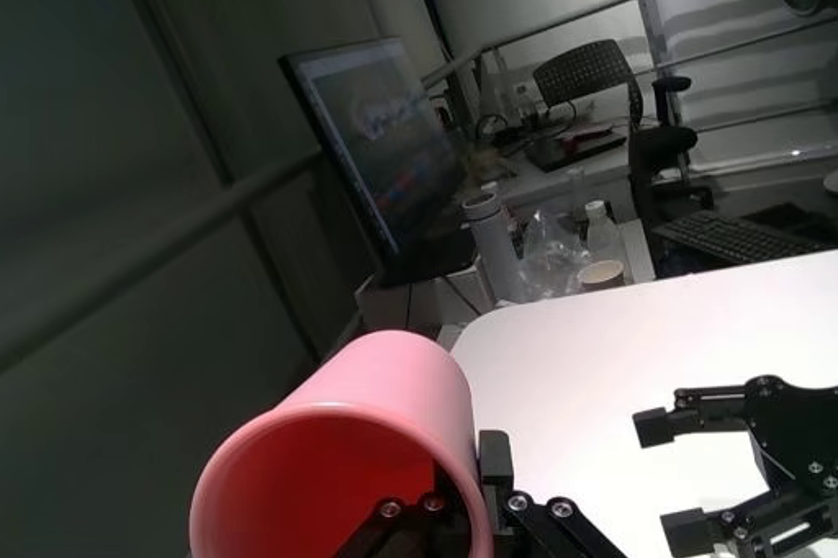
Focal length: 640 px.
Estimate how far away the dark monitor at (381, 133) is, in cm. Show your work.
Real size ≈ 36.9 cm
Endpoints: (338, 47), (429, 227)
Apparent size = √((429 − 338)² + (227 − 47)²) = 202 px
Distance = focal length × real size / apparent size = 640 × 36.9 / 202 = 116.9 cm
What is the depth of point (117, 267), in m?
0.747
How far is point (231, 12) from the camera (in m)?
1.489
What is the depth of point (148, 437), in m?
0.982
